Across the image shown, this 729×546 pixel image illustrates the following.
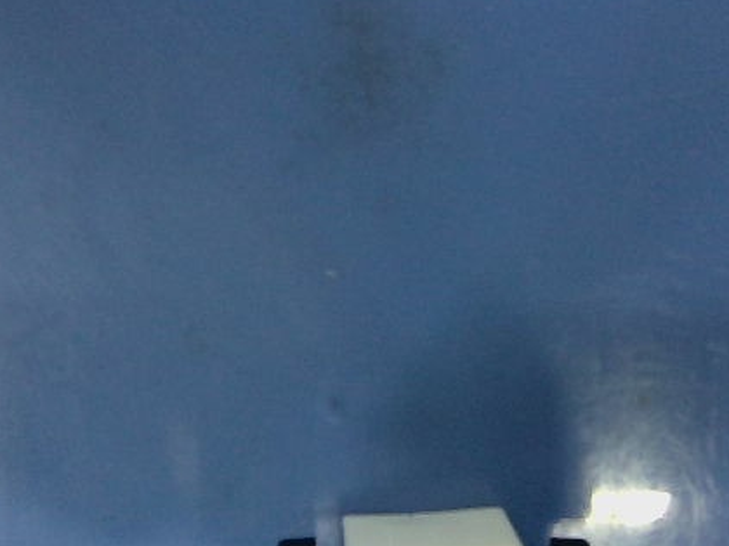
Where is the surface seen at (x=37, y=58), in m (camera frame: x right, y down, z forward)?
(-0.063, -0.042, 0.158)

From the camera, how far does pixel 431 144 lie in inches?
6.35

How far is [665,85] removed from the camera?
0.161 m

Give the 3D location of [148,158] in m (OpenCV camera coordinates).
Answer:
(-0.043, -0.023, 0.160)

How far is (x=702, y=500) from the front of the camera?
0.169 meters

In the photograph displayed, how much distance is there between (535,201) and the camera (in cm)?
16.3

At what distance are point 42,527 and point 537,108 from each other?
13.3 cm

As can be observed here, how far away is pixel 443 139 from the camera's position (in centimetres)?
16.1

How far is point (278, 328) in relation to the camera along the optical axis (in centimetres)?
16.4

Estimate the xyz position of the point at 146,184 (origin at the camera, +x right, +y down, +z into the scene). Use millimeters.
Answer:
(-43, -18, 161)

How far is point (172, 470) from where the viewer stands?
0.546ft

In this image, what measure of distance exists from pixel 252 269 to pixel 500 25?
6.9 centimetres

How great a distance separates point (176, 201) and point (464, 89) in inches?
2.42

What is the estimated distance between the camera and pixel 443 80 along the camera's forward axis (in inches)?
6.31

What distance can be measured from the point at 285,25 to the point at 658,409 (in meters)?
0.110

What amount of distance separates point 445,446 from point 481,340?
23 millimetres

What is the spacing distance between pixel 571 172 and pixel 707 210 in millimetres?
29

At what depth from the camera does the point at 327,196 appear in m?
0.162
